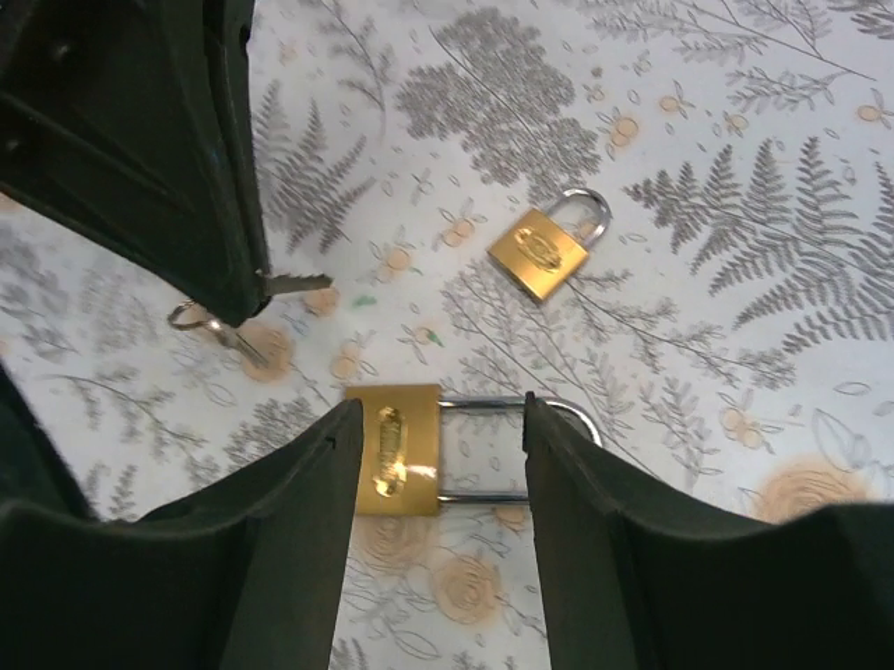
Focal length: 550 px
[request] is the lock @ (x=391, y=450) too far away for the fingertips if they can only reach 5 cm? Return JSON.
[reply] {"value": true}
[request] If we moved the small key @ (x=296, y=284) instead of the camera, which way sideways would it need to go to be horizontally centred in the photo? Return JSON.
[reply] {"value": "right"}
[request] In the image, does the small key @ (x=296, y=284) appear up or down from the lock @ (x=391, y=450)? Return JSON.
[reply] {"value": "up"}
